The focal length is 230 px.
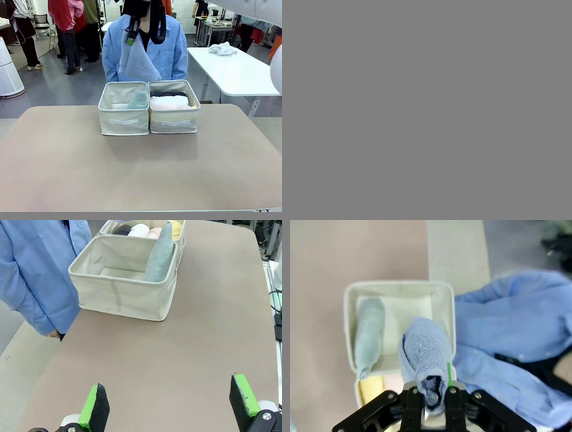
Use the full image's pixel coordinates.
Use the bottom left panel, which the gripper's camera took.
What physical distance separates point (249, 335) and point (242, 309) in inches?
3.94

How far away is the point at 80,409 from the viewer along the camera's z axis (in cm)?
49.2

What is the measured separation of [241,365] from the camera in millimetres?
545

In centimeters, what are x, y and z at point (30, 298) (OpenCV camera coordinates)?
(-40.0, -9.9, 76.0)

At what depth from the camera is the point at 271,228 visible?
2.321 m

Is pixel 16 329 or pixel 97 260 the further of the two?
pixel 16 329

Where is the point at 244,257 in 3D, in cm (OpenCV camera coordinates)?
(42.7, -27.8, 84.4)

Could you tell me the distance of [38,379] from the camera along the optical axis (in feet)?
4.906

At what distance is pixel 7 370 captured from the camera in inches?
60.86

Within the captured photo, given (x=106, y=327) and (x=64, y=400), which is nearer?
(x=64, y=400)

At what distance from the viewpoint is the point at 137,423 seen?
47.0 centimetres

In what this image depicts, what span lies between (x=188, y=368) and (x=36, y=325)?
0.621 meters

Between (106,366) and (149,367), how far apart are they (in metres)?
0.107

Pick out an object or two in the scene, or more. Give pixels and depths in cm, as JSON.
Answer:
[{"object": "taupe worktop", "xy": [183, 356], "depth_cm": 57.4}]

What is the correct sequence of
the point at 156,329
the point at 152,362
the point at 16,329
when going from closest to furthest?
the point at 152,362 → the point at 156,329 → the point at 16,329

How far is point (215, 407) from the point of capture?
1.579 feet

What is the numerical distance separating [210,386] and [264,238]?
2695 millimetres

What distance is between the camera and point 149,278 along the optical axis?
638 millimetres
